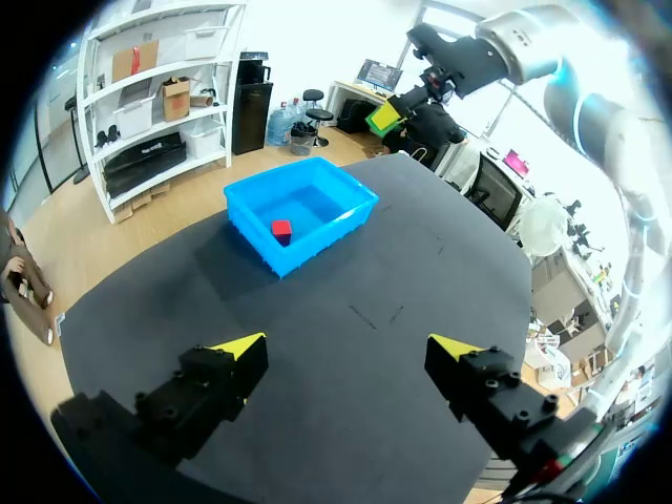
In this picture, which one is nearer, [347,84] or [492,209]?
[492,209]

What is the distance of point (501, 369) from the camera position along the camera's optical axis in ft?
0.192

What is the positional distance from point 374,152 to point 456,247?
231.5cm

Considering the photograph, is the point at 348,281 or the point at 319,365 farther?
the point at 348,281

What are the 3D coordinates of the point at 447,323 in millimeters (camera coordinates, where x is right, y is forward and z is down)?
(183, 355, 120)

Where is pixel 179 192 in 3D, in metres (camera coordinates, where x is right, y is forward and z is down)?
(-1.244, 1.250, -0.479)

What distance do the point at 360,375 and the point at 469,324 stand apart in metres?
0.247

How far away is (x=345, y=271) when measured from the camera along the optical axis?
36.3 cm

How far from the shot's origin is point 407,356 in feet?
0.978

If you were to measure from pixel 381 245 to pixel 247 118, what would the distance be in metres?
1.817

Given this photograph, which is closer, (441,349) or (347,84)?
(441,349)

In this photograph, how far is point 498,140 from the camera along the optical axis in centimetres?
207.7

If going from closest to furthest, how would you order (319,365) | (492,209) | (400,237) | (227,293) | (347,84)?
(319,365)
(227,293)
(400,237)
(492,209)
(347,84)

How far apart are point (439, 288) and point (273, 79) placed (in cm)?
224.5

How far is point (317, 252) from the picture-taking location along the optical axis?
0.365m

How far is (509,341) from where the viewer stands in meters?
0.370

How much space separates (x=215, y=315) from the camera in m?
0.252

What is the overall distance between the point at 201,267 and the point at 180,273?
38mm

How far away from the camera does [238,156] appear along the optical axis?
5.545 ft

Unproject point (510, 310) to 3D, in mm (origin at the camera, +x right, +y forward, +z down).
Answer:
(415, 432, 134)

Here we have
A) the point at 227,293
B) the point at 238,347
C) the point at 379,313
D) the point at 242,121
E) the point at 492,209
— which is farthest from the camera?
the point at 242,121

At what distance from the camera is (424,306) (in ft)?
1.200

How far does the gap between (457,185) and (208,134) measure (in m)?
2.944
